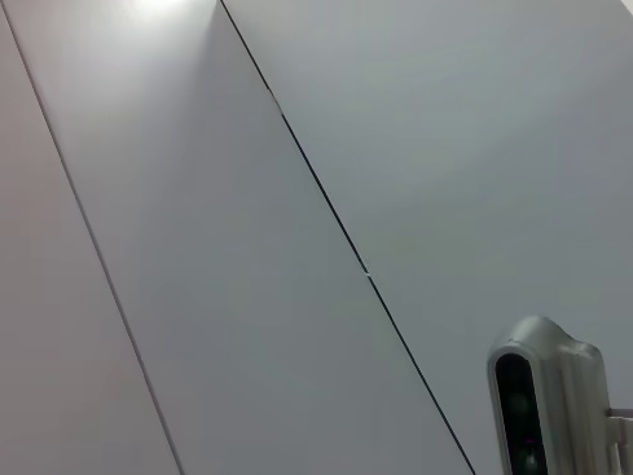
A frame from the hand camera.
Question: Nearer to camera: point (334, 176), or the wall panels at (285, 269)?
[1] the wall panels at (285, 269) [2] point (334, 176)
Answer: [1] the wall panels at (285, 269)

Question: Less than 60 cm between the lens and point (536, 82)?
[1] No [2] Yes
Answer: [1] No

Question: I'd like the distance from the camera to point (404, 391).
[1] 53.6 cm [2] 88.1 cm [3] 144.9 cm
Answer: [2] 88.1 cm

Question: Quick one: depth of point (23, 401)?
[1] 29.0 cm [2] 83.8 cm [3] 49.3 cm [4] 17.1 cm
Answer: [3] 49.3 cm

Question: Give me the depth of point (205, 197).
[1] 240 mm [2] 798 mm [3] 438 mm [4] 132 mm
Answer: [2] 798 mm

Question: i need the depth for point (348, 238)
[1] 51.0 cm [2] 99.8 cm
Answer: [2] 99.8 cm

